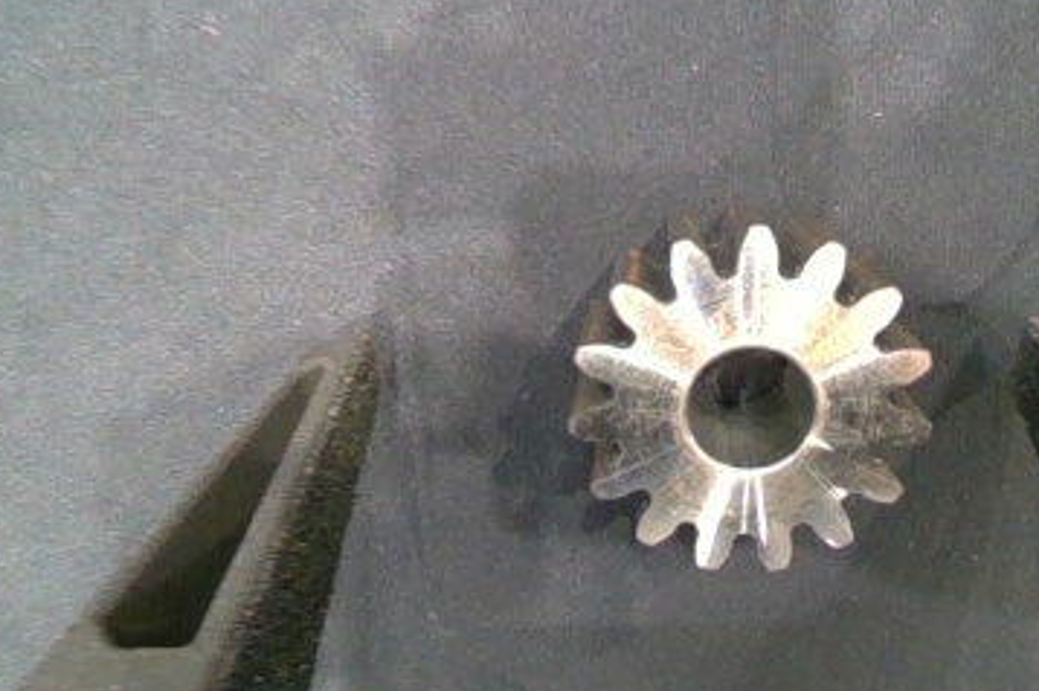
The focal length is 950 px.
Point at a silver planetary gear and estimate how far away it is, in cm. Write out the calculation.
Location: (695, 436)
Endpoints: (580, 387), (913, 401)
Size in pixels = √((913 − 580)² + (401 − 387)²) = 333 px
Real size ≈ 3.9 cm
Distance = focal length × real size ÷ size in pixels = 950 × 3.9 ÷ 333 = 11.1 cm
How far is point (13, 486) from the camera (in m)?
0.140
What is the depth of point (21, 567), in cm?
14.5
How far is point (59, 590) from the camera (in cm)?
14.6
